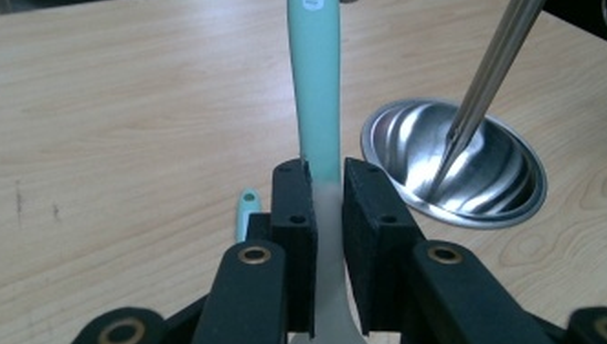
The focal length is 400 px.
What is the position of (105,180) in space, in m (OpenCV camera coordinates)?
(-0.138, 0.006, 0.268)

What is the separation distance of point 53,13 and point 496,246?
0.483 metres

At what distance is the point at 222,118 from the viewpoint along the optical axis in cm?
32.7

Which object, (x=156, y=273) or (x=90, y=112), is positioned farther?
(x=90, y=112)

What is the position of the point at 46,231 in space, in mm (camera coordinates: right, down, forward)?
(-159, 37, 235)

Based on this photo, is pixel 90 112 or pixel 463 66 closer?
pixel 90 112

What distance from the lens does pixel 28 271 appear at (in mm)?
217

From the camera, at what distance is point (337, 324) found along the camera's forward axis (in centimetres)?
9.6

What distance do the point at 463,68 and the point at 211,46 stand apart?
26.6 cm

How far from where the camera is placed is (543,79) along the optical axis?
1.411ft

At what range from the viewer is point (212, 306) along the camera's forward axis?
0.189ft

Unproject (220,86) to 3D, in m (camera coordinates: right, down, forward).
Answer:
(-0.076, -0.077, 0.356)

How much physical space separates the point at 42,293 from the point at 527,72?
0.479 meters

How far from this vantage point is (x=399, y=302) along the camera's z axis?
0.261 ft

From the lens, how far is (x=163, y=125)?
1.026 feet

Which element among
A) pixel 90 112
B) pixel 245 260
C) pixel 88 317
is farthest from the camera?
pixel 90 112

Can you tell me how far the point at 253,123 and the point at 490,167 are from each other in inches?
7.50

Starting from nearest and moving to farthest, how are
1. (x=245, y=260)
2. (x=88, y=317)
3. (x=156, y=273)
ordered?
(x=245, y=260), (x=88, y=317), (x=156, y=273)

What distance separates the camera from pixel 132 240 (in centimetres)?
23.8

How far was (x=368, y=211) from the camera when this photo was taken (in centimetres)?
8.1

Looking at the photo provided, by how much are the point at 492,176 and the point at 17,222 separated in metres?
0.331

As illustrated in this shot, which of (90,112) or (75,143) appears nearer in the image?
(75,143)

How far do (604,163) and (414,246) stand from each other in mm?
356
